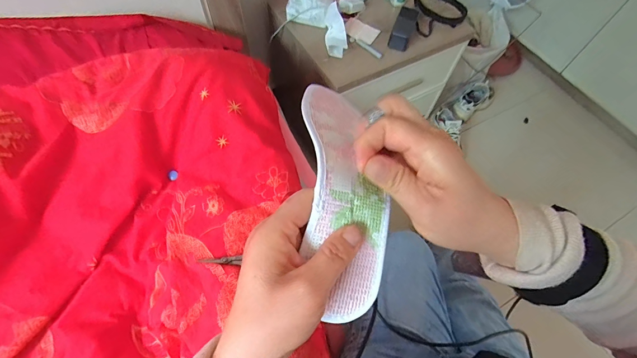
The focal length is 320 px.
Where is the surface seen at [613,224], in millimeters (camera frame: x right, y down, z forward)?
(1345, 206, 1469)

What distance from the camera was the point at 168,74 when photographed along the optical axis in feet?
1.814

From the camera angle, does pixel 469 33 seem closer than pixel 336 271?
No

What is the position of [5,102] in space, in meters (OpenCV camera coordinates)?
(-0.519, -0.127, 0.534)

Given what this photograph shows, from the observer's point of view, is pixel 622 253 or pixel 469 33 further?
pixel 469 33

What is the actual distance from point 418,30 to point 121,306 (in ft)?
3.146

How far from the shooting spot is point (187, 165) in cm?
55.2

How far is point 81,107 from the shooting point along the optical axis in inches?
22.04

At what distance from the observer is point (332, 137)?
10.70 inches

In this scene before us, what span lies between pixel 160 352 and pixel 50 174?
12.76 inches

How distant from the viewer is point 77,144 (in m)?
0.528

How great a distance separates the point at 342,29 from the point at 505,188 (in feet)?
3.819

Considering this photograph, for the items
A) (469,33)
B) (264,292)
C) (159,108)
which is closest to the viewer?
(264,292)

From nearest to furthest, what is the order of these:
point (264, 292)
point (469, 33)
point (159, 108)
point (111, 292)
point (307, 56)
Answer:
point (264, 292) < point (111, 292) < point (159, 108) < point (307, 56) < point (469, 33)

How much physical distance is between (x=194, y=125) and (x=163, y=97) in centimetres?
6.9

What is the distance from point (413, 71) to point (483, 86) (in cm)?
42.7

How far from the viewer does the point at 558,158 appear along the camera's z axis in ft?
4.704

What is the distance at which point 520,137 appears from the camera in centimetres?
144.4

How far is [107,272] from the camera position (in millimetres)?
510

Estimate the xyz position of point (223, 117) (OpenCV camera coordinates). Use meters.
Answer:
(-0.164, -0.107, 0.555)

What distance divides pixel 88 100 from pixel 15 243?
0.254 m

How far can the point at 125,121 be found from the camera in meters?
0.543

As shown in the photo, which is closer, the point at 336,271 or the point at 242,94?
the point at 336,271
